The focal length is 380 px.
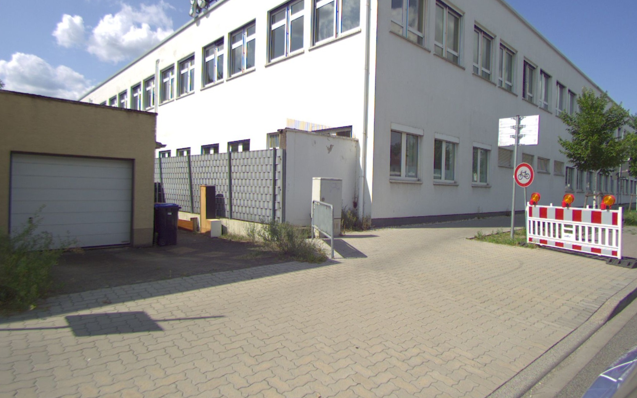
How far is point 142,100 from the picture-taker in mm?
26742

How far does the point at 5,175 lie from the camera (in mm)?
7534

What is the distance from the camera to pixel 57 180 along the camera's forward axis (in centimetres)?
839

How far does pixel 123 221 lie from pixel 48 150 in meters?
2.30

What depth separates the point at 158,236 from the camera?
9.85m

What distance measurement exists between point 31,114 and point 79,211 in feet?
7.46

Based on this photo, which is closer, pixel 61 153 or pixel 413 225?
pixel 61 153

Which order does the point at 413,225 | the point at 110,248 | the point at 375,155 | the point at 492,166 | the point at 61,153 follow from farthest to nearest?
the point at 492,166
the point at 413,225
the point at 375,155
the point at 110,248
the point at 61,153

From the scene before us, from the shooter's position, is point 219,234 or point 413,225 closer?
point 219,234

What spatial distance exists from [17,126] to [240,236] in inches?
230

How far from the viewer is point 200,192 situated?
12349 millimetres

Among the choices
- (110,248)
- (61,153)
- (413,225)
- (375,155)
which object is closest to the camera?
(61,153)

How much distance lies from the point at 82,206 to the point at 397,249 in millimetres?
7288

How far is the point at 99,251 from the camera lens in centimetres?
857

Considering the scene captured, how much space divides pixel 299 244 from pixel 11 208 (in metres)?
6.21

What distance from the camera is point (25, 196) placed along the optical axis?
8011 mm

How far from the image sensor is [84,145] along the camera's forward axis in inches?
334

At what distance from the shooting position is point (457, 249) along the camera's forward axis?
8.42m

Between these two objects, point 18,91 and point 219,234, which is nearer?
point 18,91

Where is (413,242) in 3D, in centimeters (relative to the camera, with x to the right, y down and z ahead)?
(226, 99, 916)

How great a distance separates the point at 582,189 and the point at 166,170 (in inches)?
1184

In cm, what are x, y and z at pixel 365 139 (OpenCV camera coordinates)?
(149, -179, 1190)

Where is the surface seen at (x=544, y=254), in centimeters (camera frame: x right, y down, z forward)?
(488, 115, 835)
